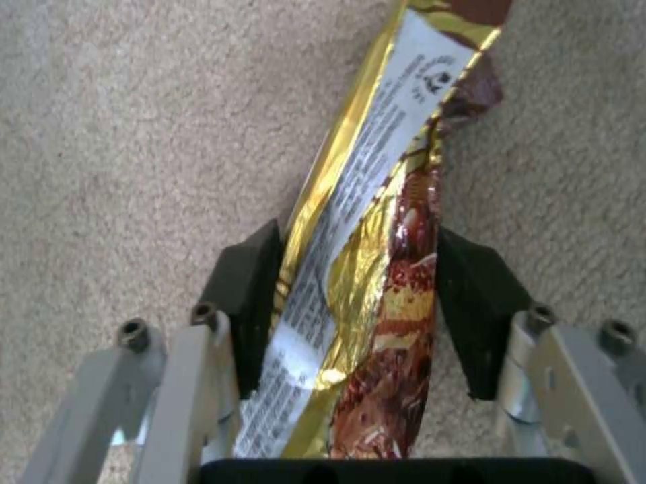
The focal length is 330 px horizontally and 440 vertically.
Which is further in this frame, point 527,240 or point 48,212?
point 48,212

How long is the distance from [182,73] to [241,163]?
0.142 feet

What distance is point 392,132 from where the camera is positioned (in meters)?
0.102

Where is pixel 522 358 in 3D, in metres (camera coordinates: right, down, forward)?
(0.049, 0.022, 0.082)

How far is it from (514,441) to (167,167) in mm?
155

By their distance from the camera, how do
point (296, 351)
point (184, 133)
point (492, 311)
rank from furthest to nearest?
point (184, 133)
point (296, 351)
point (492, 311)

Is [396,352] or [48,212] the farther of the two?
[48,212]

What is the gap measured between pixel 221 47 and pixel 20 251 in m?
0.132

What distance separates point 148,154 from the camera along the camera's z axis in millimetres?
156

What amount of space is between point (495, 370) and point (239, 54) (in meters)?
0.136

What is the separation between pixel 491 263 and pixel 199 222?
4.75 inches

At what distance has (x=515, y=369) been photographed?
0.276 ft

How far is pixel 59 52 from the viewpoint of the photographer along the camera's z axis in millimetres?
164

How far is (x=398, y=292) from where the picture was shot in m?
0.104

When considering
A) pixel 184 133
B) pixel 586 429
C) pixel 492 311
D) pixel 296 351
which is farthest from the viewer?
pixel 184 133

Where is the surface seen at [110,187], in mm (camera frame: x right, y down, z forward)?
(-105, -20, 160)

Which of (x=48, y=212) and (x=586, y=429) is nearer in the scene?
(x=586, y=429)

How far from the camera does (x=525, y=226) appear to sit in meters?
0.129

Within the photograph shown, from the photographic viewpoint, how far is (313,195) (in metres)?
0.113

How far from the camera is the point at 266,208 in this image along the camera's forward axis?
0.147 meters

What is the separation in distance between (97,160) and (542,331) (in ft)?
0.621

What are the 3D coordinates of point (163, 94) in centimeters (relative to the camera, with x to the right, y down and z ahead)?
(-7.6, -5.2, 15.4)

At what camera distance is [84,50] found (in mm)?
162
